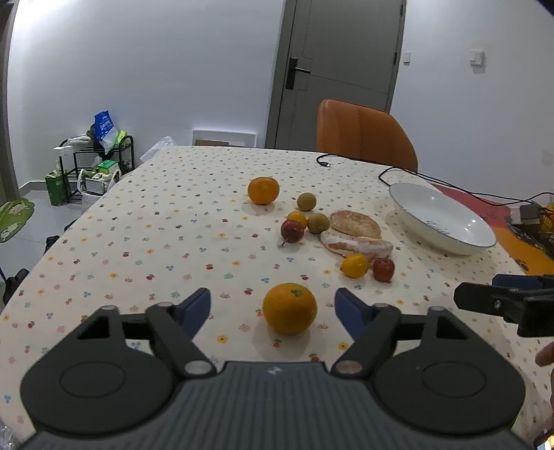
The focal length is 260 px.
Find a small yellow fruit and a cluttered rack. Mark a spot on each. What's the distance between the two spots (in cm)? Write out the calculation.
Small yellow fruit: pixel (354, 266), depth ≈ 24.2 cm
Cluttered rack: pixel (94, 163), depth ≈ 152.6 cm
Gap in the image plane ≈ 151.9 cm
Depth gap = 152.6 - 24.2 = 128.4 cm
Straight-line distance = sqrt(gap in the image plane^2 + depth gap^2) = sqrt(151.9^2 + 128.4^2) = 198.9 cm
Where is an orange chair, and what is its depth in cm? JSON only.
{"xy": [364, 133], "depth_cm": 82.0}
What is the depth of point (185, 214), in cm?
31.2
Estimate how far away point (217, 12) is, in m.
1.236
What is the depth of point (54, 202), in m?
1.551
